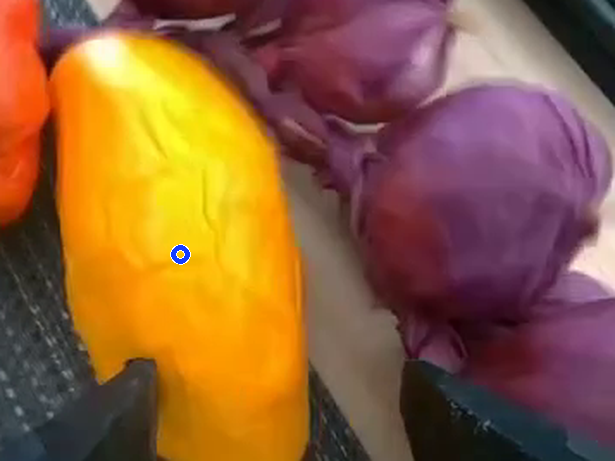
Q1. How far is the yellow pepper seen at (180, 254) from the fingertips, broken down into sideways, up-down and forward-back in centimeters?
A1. 2.2 centimetres to the left, 2.2 centimetres up and 1.3 centimetres forward to reach the yellow pepper seen at (180, 254).

